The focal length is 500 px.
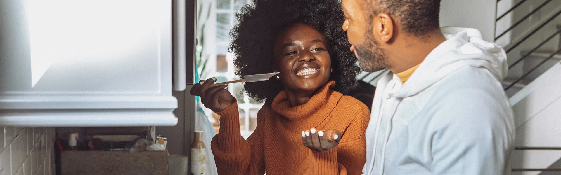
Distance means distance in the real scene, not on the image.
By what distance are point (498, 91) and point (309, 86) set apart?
723 mm

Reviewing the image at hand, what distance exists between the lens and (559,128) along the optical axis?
263cm

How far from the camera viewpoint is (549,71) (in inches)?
103

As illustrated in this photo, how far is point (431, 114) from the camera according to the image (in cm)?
111

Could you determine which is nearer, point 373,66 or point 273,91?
point 373,66

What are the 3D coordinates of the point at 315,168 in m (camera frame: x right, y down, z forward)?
(0.12, 0.27, 1.65)

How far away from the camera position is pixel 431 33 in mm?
1253

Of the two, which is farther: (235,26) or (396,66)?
(235,26)

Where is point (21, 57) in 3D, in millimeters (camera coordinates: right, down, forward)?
(-461, -53, 882)

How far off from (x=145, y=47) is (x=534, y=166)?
2435 mm

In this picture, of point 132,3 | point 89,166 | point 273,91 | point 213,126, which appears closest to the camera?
point 132,3

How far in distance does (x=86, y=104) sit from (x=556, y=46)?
3.68m

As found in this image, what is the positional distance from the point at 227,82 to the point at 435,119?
0.72 m

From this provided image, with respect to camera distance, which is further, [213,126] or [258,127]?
[213,126]

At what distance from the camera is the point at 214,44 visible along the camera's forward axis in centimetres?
501

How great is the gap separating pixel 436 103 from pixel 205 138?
1623 millimetres

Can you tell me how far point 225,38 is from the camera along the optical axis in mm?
5023

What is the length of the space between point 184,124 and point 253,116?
2.73 metres

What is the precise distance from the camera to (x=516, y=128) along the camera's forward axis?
266 cm

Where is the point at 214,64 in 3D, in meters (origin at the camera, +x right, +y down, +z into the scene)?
(-0.67, -0.24, 5.05)

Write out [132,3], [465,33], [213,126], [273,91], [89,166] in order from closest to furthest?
[132,3] < [465,33] < [89,166] < [273,91] < [213,126]

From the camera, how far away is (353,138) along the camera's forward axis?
5.57ft

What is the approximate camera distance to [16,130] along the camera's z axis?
1.12m
